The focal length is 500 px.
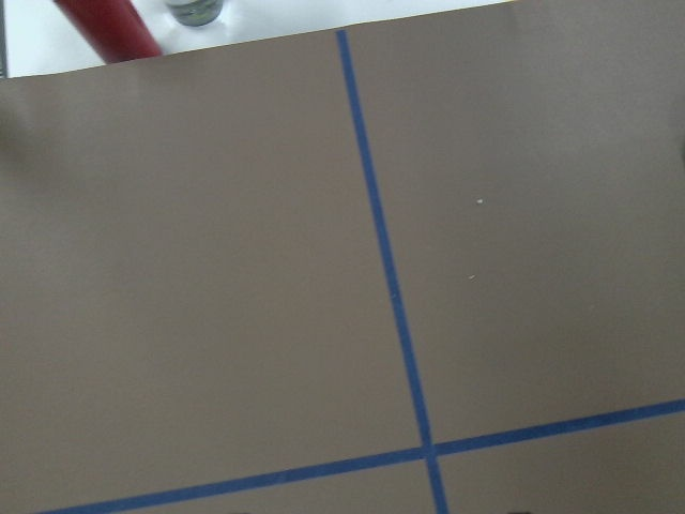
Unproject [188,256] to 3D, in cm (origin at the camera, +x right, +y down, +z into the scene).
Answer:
(-13.6, -0.2, 44.0)

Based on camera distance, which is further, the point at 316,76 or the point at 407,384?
the point at 316,76

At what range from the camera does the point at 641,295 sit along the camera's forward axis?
0.430 metres

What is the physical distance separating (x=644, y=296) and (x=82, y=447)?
1.620ft

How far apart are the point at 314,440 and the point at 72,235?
28.0cm

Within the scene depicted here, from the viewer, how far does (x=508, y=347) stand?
42.3 cm

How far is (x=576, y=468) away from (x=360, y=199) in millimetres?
288

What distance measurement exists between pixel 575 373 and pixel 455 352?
101 mm

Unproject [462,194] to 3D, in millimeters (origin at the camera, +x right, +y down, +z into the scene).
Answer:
(109, -58, 448)

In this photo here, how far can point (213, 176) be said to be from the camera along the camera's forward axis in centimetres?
45.4

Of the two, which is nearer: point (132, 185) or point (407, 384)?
point (407, 384)

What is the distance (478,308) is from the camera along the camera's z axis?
1.407 feet

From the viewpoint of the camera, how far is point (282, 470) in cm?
40.7

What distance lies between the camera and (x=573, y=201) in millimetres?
446

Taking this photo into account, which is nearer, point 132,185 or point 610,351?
point 610,351

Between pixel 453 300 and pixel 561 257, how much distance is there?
10.3 centimetres

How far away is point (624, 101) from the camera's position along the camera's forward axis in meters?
0.464

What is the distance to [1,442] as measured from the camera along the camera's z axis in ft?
1.354

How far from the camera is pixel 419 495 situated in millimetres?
402

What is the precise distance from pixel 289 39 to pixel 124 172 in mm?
201

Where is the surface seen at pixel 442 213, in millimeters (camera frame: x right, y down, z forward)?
(90, -41, 445)
